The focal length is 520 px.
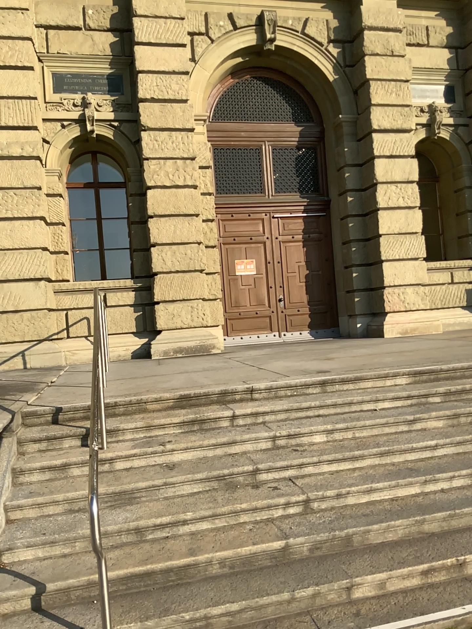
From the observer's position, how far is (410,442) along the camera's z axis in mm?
4180

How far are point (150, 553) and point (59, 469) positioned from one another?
1030mm

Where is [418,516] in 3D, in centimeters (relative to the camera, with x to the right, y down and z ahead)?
(120, 136, 340)

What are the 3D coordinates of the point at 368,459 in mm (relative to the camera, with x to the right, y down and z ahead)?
(1011, 1147, 3928)

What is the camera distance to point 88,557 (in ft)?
9.88

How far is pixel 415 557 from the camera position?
121 inches

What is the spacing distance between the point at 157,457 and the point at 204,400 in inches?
30.5

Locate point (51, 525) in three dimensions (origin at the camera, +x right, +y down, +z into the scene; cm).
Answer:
(-114, 136, 323)

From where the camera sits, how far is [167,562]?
2971 mm

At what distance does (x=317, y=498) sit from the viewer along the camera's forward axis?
11.5 ft

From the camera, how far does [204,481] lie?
142 inches

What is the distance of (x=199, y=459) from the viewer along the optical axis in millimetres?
3814

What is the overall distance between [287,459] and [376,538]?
0.85 m

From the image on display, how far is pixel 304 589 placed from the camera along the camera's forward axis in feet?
9.30

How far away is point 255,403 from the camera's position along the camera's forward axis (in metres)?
4.50

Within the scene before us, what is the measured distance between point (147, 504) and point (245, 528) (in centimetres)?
66
